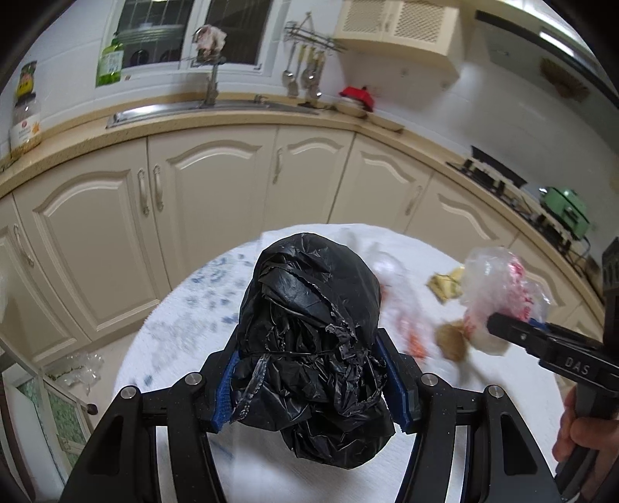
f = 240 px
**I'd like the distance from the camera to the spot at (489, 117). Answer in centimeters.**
89.5 centimeters

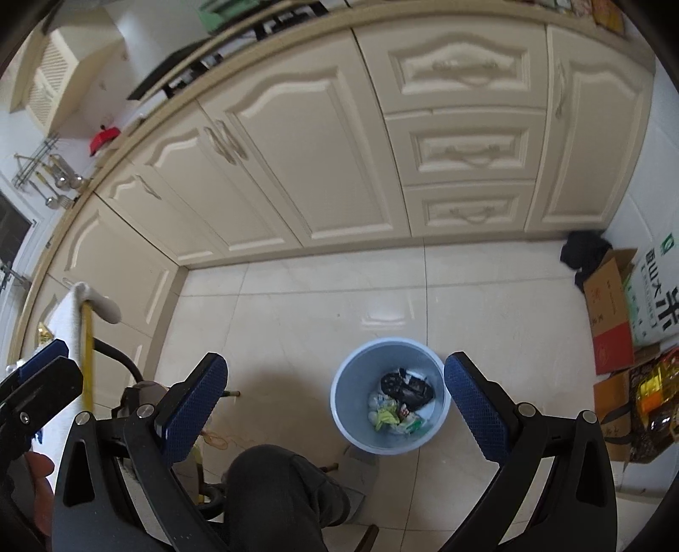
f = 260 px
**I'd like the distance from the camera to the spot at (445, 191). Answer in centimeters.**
65.6 centimeters

